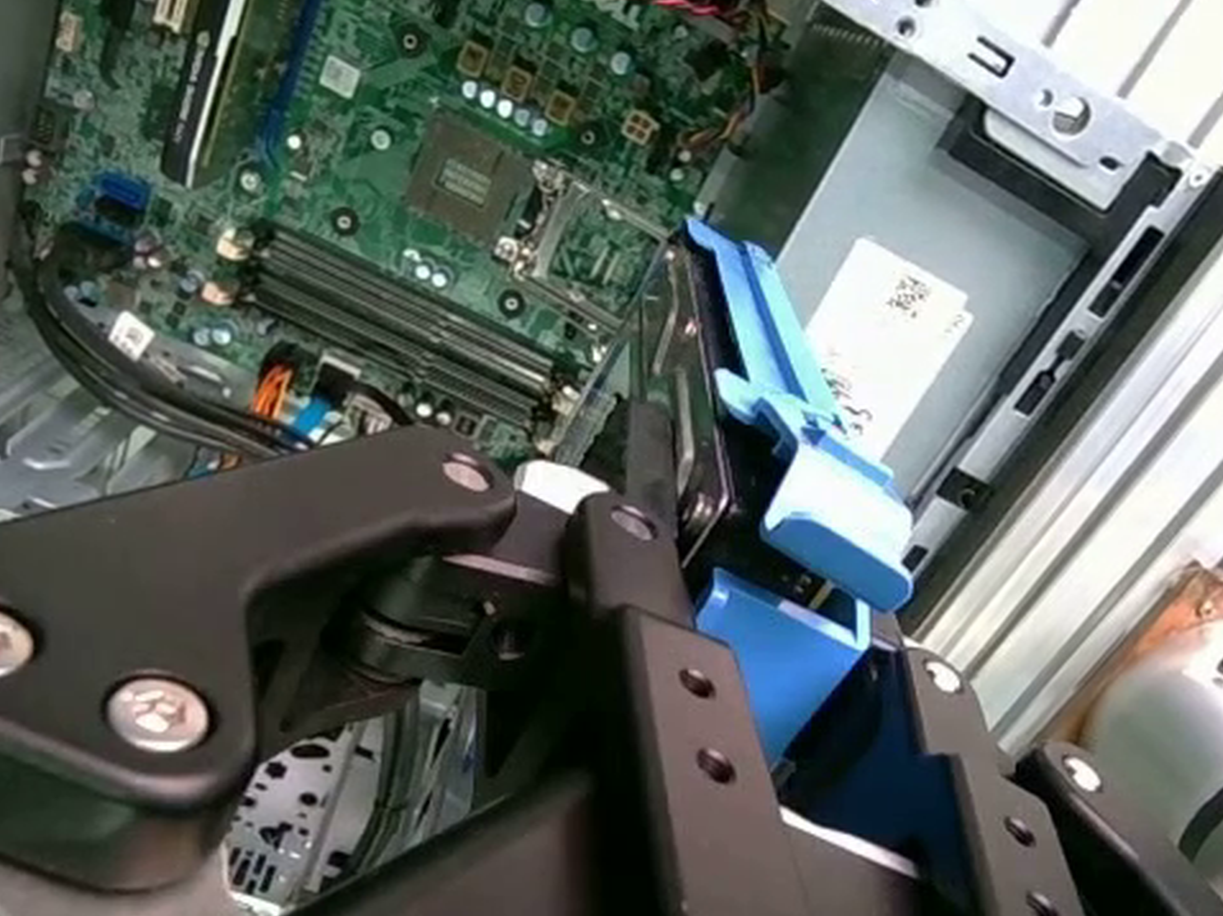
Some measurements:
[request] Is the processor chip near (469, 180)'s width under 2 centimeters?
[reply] No
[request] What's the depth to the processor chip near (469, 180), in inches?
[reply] 15.9 inches
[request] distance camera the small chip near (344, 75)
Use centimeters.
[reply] 38.5 centimeters
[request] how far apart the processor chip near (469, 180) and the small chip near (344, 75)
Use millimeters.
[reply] 59 millimeters
